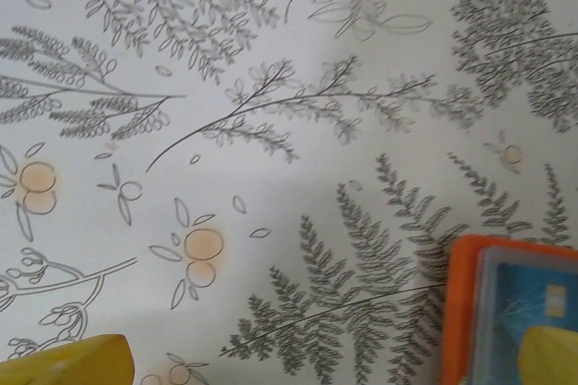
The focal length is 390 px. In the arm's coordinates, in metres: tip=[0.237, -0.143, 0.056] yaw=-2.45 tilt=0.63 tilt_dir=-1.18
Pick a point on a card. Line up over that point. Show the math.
Card: at (533, 301)
Going straight down, the gripper lands at: (298, 324)
Error right in the picture ≈ 0.079 m
Error up in the picture ≈ 0.006 m
Picture right, in the arm's axes = (cos(yaw), sin(yaw)) = (cos(-2.45), sin(-2.45)) = (-0.770, -0.638)
Picture up, in the arm's axes = (-sin(yaw), cos(yaw)) = (0.638, -0.770)
Move = error right × picture right + error up × picture up = 0.079 × (-0.770, -0.638) + 0.006 × (0.638, -0.770) = (-0.057, -0.055) m
New position = tip + move = (0.237, -0.143) + (-0.057, -0.055) = (0.180, -0.198) m
Distance to move = √((-0.057)² + (-0.055)²) = 0.079 m
Lined up already (within 0.02 m)? 0.079 ≥ 0.02, so no
